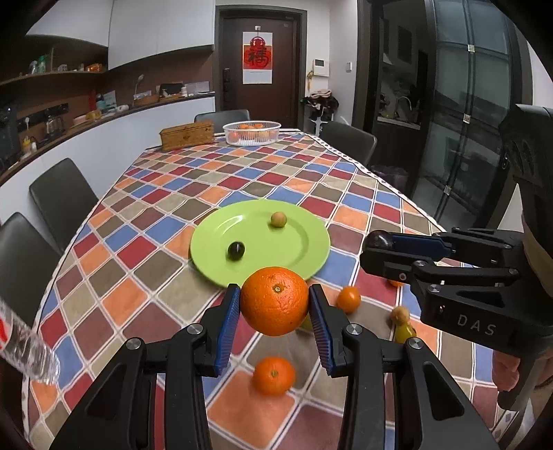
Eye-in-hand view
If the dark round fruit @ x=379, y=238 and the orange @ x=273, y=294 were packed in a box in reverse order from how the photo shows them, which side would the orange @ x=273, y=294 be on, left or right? right
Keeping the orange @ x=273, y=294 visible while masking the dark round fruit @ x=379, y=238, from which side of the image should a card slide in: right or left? right
